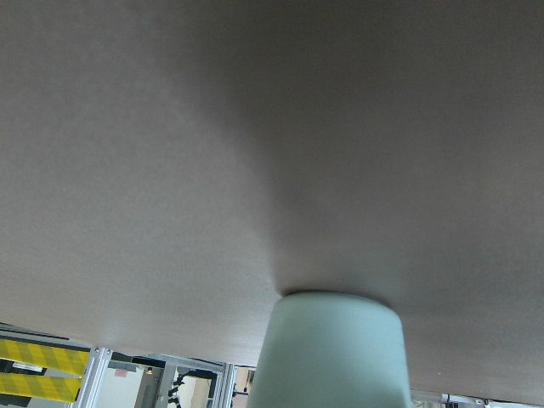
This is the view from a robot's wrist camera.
How far off is point (364, 224) from whoever took this picture? Report lengths in cm. Reply in plain English. Point (364, 224) sits 9.9 cm from the camera.
I'd like the distance from the camera to point (423, 135). Report lengths in cm. Reply in plain English. The image puts point (423, 135) at a depth of 6.5 cm.
Depth comparison between point (151, 235) and point (414, 313): which is farther? Reply in plain English. For point (151, 235) versus point (414, 313), the deeper object is point (414, 313).
Roughly how far is point (217, 198) from point (409, 283) in the actual scene? Report lengths in cm. Reply in plain English. Point (217, 198) and point (409, 283) are 8.0 cm apart.
Tell me: point (217, 198) or point (409, 283), which is nearer the camera? Reply in plain English. The nearer to the camera, of point (217, 198) and point (409, 283), is point (217, 198).
distance from camera to point (263, 246)? Report lengths in cm. Reply in plain English. Point (263, 246) has a depth from the camera of 12.5 cm.
